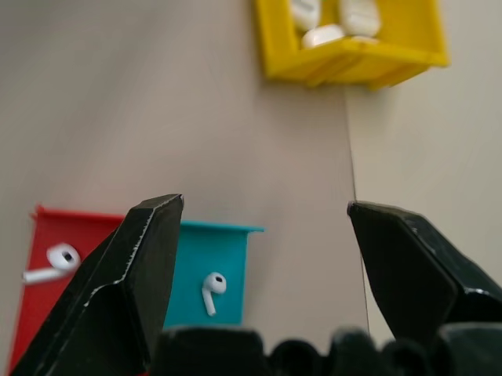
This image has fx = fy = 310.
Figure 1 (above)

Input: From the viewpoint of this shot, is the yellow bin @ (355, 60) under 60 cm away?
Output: yep
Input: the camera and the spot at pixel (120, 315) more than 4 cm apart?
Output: yep
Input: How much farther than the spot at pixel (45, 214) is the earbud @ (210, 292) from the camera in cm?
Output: ~3.6 cm
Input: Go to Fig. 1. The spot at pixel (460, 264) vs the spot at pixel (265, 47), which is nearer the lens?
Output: the spot at pixel (460, 264)
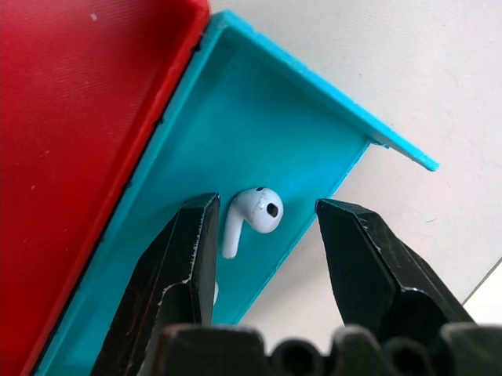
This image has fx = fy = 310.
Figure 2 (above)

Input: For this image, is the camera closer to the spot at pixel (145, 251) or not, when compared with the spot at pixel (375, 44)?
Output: yep
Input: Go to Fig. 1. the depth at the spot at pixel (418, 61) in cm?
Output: ~28.8 cm
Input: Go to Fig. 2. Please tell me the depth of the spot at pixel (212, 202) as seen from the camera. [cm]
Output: ~8.7 cm
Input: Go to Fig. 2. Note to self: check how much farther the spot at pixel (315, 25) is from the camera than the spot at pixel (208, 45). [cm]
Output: ~3.1 cm
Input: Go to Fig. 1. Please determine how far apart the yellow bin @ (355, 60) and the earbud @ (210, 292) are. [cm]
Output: ~22.1 cm
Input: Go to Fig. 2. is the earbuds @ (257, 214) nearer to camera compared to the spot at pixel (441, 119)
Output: yep
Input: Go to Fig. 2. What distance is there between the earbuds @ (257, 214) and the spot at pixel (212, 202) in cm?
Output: ~2.0 cm
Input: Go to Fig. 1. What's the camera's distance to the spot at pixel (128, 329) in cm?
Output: ~6.2 cm
